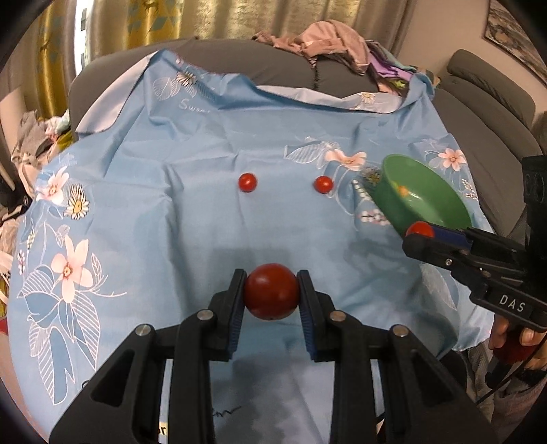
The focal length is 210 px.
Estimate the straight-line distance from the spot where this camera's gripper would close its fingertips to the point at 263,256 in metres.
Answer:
0.109

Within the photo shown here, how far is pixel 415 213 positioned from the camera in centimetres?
22.2

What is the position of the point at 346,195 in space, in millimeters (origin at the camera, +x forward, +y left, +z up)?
(316, -114, 43)

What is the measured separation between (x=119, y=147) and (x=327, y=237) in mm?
412

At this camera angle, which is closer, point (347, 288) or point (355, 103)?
point (347, 288)

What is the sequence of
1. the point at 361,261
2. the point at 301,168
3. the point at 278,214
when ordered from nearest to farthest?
1. the point at 361,261
2. the point at 278,214
3. the point at 301,168

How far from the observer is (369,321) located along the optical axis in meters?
0.182

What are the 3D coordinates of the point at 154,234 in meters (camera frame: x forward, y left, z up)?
(0.202, 0.131, -0.013)

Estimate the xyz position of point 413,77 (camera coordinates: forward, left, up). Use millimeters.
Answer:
(509, -524, 547)

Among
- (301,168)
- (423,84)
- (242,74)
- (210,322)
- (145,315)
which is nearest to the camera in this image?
(210,322)

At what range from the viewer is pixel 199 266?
0.214m

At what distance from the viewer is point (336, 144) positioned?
42.5cm

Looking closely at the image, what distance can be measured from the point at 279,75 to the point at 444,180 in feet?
1.670

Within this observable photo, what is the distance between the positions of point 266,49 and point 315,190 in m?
0.488

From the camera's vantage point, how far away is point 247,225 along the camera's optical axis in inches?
10.35

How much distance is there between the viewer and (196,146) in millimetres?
308

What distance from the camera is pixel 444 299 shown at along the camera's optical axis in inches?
8.88

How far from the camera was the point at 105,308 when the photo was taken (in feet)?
0.505

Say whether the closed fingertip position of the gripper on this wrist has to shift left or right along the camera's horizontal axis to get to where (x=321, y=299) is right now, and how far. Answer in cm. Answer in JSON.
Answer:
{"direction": "right", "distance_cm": 2.2}

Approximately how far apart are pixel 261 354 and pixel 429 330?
0.731 ft

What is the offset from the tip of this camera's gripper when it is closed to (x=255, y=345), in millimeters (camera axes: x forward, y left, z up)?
(18, 15, -64)

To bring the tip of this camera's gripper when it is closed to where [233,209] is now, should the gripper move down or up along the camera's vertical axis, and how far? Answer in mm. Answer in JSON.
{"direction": "up", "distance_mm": 53}

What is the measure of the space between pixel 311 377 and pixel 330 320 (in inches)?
4.58

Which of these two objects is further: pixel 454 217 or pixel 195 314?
pixel 454 217

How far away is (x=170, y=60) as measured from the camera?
1.150 ft

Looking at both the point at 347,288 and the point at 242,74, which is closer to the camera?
the point at 347,288

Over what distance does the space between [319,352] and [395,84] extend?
0.883m
